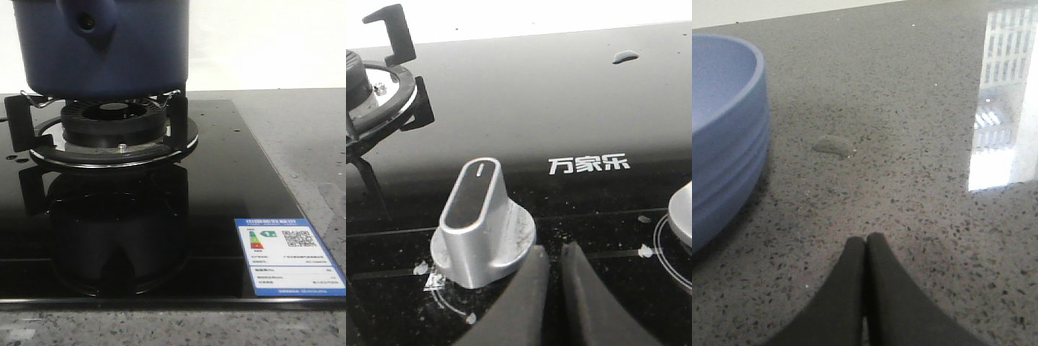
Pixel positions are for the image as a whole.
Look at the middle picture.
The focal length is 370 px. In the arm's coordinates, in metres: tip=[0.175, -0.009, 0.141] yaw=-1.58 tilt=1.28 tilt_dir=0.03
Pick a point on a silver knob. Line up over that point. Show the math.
Silver knob: pixel (481, 219)
Spot straight below the gripper: (563, 336)
Gap right in the image: about -0.027 m
Gap up in the image: about 0.025 m
Image right, in the arm's axes = (cos(yaw), sin(yaw)) = (cos(-1.58), sin(-1.58)) = (-0.009, -1.000)
Image up, in the arm's axes = (-sin(yaw), cos(yaw)) = (1.000, -0.009)
Move = gap right * image right + gap up * image up = -0.027 * (-0.009, -1.000) + 0.025 * (1.000, -0.009) = (0.025, 0.027) m
Goal = tip + move = (0.175, -0.009) + (0.025, 0.027) = (0.200, 0.018) m
Length of the move = sqrt(0.025^2 + 0.027^2) = 0.037 m
Lined up before moving (within 0.02 m)? 0.037 >= 0.02, so no
